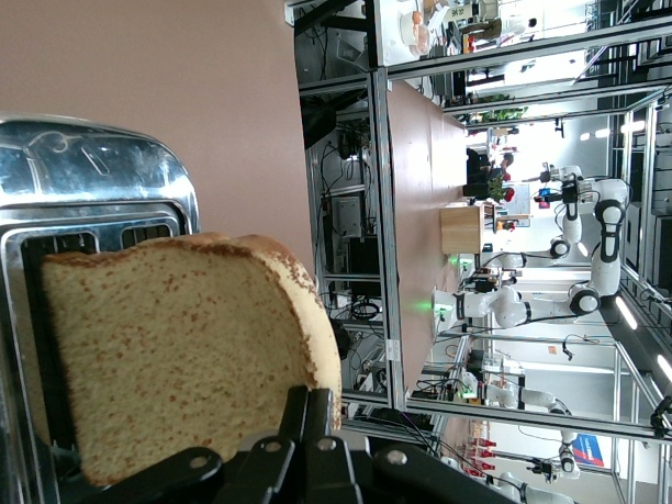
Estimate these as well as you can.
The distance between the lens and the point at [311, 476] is 3.9 inches.
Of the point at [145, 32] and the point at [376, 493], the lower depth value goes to the point at [376, 493].
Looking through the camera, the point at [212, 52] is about 22.9 inches away.
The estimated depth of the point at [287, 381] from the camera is 6.2 inches.
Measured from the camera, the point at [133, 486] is 3.9 inches away.
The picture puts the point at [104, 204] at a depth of 8.6 inches.
